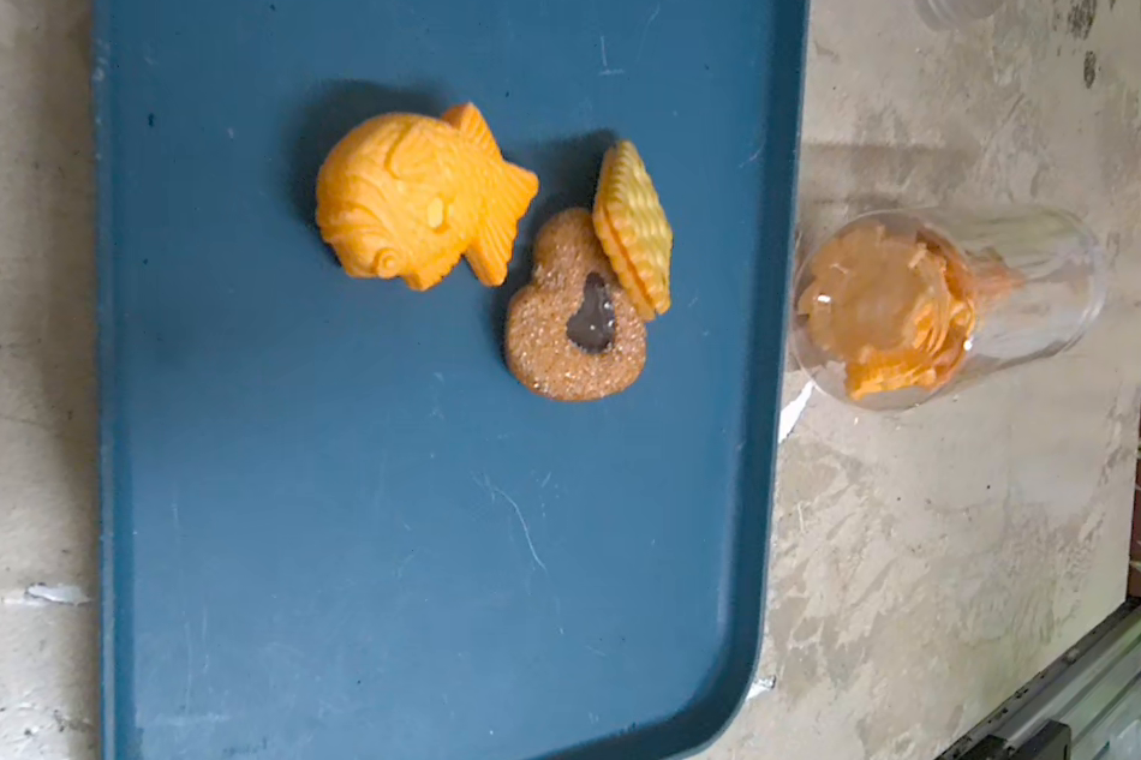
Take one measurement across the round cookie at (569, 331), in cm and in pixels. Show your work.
Actual span ≈ 4.0 cm
Edge pixels: (534, 261), (602, 396)
Apparent span = sqrt((602 - 534)^2 + (396 - 261)^2) = 151 px
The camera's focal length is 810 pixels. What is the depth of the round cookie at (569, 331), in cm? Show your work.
Depth = focal length * actual span / apparent span = 810 * 4.0 / 151 = 21.5 cm
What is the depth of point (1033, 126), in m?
0.415
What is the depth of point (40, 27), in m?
0.150
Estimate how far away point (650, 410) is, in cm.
25.7
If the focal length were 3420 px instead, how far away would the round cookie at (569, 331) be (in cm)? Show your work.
Depth = focal length * actual span / apparent span = 3420 * 4.0 / 151 = 90.6 cm
